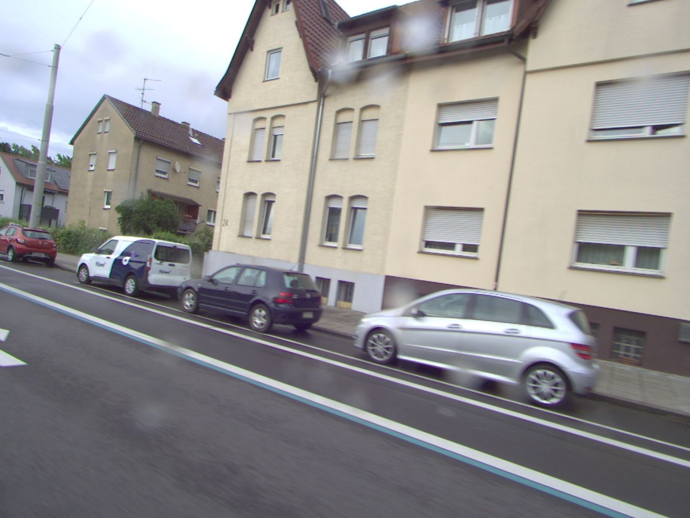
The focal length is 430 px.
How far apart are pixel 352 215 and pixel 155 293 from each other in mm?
7485

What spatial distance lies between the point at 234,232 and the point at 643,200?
14.5 meters

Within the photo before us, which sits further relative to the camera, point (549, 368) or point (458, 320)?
point (458, 320)

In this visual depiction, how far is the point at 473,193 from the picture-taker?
42.9ft

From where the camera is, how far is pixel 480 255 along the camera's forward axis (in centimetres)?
1283

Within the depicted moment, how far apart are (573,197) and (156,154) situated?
27.4 m

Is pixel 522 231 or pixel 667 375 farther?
pixel 522 231

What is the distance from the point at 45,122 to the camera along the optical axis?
23.3 metres

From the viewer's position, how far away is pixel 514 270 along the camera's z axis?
12.1 meters

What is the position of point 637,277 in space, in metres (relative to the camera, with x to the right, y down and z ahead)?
(6.99, 0.44, 10.56)

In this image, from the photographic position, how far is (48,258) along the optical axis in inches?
731

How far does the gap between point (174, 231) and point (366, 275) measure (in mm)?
16833

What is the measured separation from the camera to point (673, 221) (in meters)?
10.3

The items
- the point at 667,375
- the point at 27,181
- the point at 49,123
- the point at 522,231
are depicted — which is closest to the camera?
the point at 667,375

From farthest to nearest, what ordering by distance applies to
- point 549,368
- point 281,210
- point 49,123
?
point 49,123 → point 281,210 → point 549,368

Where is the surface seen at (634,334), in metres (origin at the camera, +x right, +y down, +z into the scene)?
(7.12, 1.79, 10.82)

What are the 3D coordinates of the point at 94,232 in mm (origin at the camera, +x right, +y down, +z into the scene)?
(-15533, -1611, 25724)

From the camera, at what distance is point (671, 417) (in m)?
7.06

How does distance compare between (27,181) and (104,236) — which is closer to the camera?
(104,236)

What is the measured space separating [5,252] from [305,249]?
13675 mm

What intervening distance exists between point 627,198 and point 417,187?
569 cm

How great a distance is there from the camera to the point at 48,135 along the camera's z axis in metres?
23.4

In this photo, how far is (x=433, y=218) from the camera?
14.0 metres
